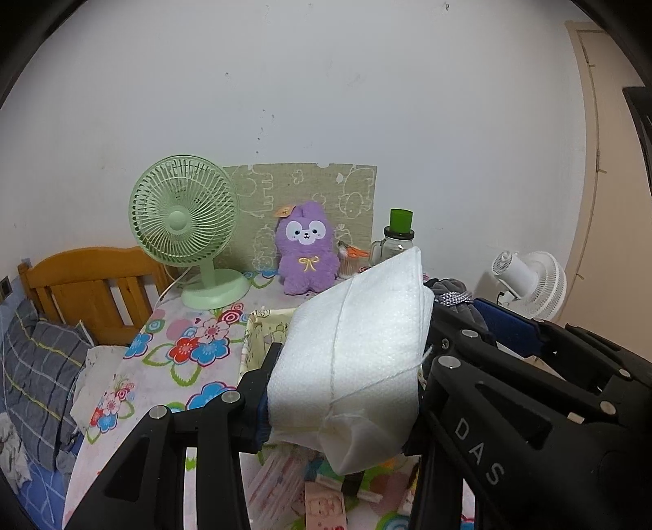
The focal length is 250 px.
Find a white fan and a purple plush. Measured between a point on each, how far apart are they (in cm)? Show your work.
White fan: pixel (533, 278), depth ≈ 60.1 cm
Purple plush: pixel (309, 266), depth ≈ 54.2 cm
Offset across the image ≈ 69.1 cm
Depth offset = 60.1 - 54.2 = 5.9 cm
Total distance = sqrt(offset across the image^2 + depth offset^2) = sqrt(69.1^2 + 5.9^2) = 69.4 cm
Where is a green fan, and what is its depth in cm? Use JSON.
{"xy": [184, 201], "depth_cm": 35.5}
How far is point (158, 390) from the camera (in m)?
0.29
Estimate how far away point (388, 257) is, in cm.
56.7
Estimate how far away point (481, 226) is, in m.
0.71
